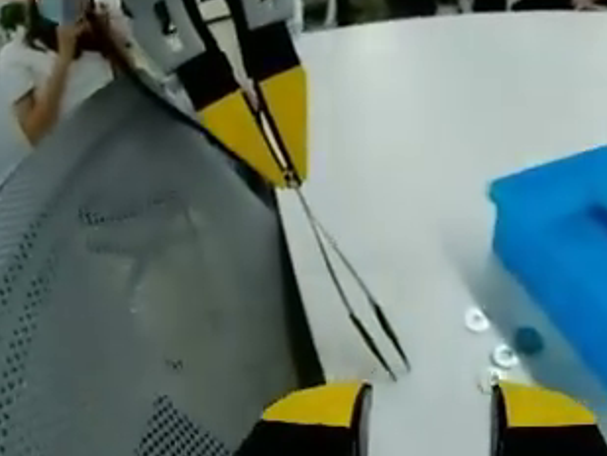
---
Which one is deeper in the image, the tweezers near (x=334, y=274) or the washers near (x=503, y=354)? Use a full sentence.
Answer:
Of the washers near (x=503, y=354) and the tweezers near (x=334, y=274), the one with the larger depth is the tweezers.
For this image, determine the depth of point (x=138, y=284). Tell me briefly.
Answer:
Looking through the camera, point (x=138, y=284) is about 8.4 in away.
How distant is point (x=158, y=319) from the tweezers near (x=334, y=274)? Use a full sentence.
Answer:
The segment joining the tweezers near (x=334, y=274) and point (x=158, y=319) has a length of 4.7 in.
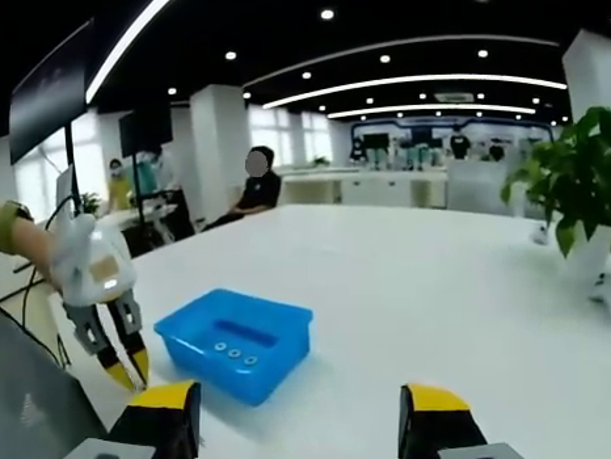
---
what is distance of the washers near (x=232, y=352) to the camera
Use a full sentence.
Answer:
The camera is separated from the washers near (x=232, y=352) by 12.2 in.
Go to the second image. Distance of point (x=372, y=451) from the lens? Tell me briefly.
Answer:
The camera is separated from point (x=372, y=451) by 6.6 in.
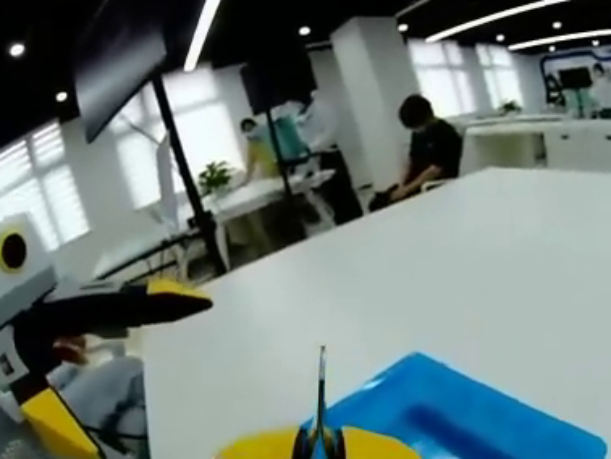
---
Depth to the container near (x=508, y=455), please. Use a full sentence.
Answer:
The camera sees the container near (x=508, y=455) at a depth of 6.2 in.
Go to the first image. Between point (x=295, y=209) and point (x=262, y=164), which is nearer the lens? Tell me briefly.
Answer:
Depth-wise, of point (x=262, y=164) and point (x=295, y=209), the nearer is point (x=262, y=164).
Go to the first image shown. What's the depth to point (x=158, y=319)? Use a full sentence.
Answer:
Seen from the camera, point (x=158, y=319) lies at a depth of 8.4 in.
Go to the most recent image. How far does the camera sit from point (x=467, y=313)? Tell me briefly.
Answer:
The z-distance from the camera to point (x=467, y=313) is 13.8 in.
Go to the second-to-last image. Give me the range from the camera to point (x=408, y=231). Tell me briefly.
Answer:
The depth of point (x=408, y=231) is 30.5 in.
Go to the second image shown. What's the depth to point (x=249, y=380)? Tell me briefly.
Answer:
Looking through the camera, point (x=249, y=380) is about 8.4 in away.
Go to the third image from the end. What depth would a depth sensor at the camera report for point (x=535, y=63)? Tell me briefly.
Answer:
Point (x=535, y=63) has a depth from the camera of 19.0 in.
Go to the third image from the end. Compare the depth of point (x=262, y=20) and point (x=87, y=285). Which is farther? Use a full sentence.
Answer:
Between point (x=262, y=20) and point (x=87, y=285), the one lying at greater depth is point (x=87, y=285).
